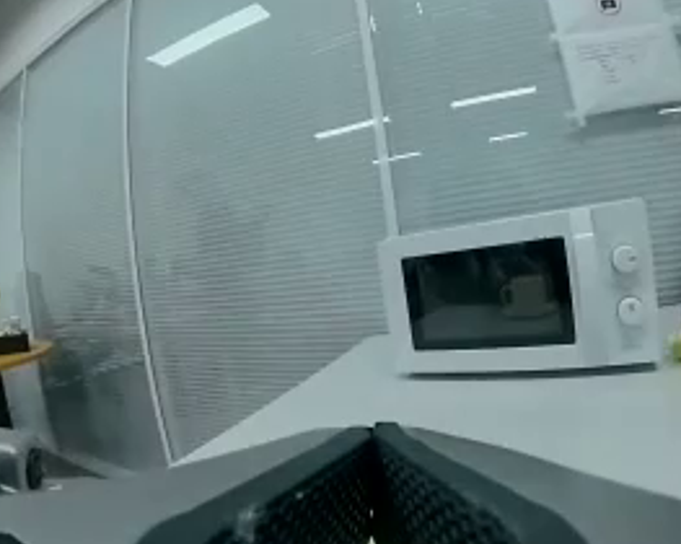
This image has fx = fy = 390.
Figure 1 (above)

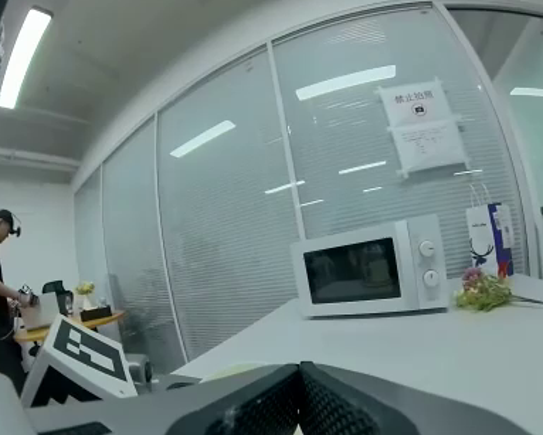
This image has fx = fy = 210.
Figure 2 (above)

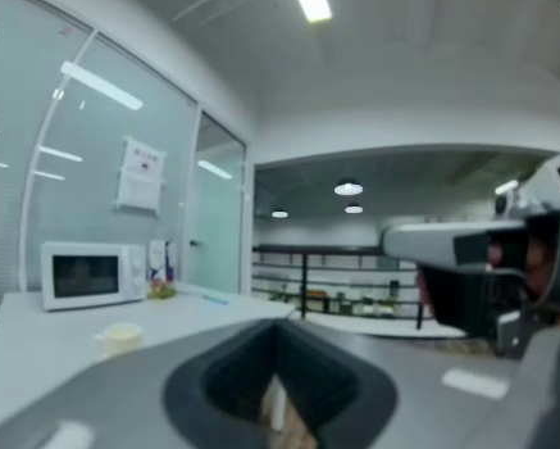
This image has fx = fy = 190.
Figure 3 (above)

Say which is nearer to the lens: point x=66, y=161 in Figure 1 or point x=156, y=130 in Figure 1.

Point x=156, y=130 in Figure 1 is the nearer one.

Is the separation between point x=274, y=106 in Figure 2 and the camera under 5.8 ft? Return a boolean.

true

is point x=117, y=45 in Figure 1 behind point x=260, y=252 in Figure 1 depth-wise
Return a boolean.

true

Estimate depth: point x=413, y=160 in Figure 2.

I'd estimate 2.8 ft.

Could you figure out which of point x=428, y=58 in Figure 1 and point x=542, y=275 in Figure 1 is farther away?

The farther one is point x=428, y=58 in Figure 1.

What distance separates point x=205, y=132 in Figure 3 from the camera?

Point x=205, y=132 in Figure 3 sits about 5.9 ft away.

